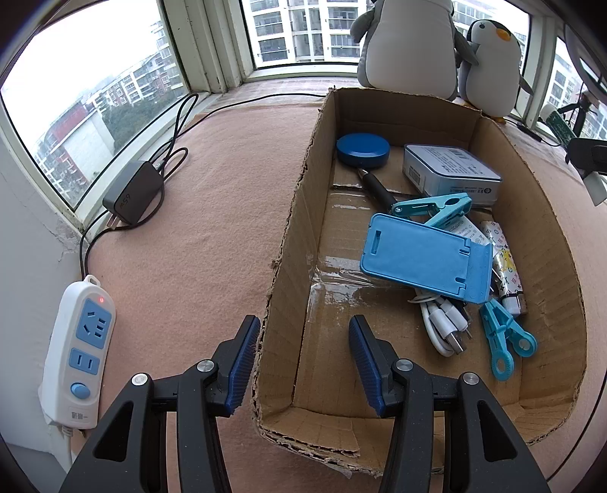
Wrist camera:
depth of point (491, 310)
[1] 227 millimeters
[2] 51 millimeters
[3] 108 millimeters
[3] 108 millimeters
depth of point (447, 334)
[1] 100 millimeters
[2] 69 millimeters
[1] 100 millimeters
depth of point (283, 208)
[1] 272 millimeters
[2] 189 millimeters
[2] 189 millimeters
depth of point (216, 295)
[1] 427 millimeters
[2] 709 millimeters
[3] 257 millimeters
[4] 154 millimeters
[4] 154 millimeters
